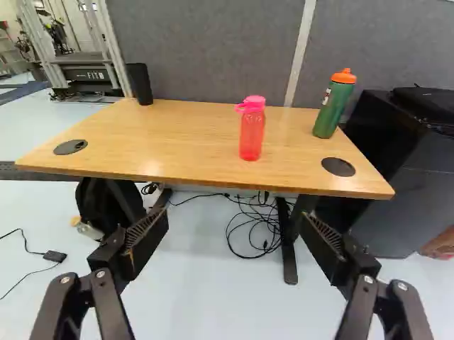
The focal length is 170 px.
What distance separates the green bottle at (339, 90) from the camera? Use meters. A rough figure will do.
0.52 m
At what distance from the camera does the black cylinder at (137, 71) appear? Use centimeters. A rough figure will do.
70 cm
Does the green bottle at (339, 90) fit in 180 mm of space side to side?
Yes
